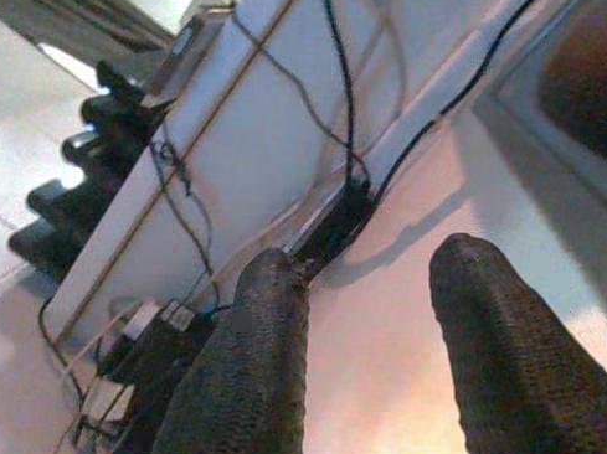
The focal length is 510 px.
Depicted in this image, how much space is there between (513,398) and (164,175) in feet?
1.858

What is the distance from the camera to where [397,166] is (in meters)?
0.502

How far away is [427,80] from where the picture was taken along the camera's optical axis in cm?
51.5

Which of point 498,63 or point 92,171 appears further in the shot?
point 92,171

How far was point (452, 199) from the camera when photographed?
0.356m

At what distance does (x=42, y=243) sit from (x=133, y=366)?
0.906 feet

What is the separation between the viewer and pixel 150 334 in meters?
0.597

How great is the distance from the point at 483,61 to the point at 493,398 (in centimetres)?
48.1

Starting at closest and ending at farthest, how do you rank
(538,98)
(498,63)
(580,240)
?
(580,240) → (538,98) → (498,63)

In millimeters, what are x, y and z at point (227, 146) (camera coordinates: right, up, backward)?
(-85, 90, -569)

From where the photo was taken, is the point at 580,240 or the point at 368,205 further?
the point at 368,205

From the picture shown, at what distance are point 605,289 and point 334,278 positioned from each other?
0.326 meters

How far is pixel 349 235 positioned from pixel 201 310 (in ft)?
0.820

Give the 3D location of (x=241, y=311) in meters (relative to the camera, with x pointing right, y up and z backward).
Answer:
(-0.010, -0.013, -0.078)

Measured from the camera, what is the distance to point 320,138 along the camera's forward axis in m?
0.545

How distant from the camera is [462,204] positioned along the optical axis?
0.332 meters

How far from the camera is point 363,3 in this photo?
486mm

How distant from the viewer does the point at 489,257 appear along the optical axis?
0.085 metres

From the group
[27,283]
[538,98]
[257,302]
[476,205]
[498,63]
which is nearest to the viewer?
[257,302]

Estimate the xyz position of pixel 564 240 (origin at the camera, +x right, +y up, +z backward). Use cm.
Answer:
(10.9, -0.6, -20.1)

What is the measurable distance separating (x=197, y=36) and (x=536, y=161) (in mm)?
348

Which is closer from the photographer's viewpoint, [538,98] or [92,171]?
[538,98]

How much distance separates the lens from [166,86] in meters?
0.514
